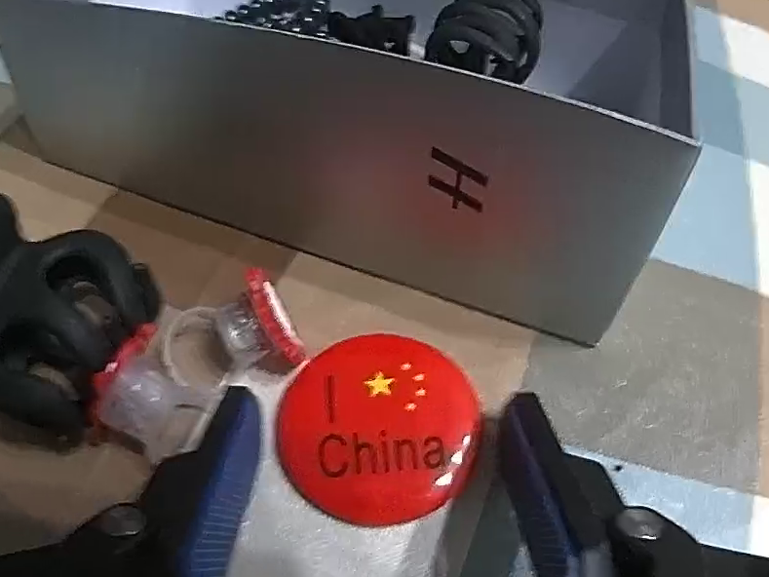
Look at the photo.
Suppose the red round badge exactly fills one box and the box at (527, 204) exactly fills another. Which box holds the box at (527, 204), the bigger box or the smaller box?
The bigger box.
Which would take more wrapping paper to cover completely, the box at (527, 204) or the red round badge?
The box.
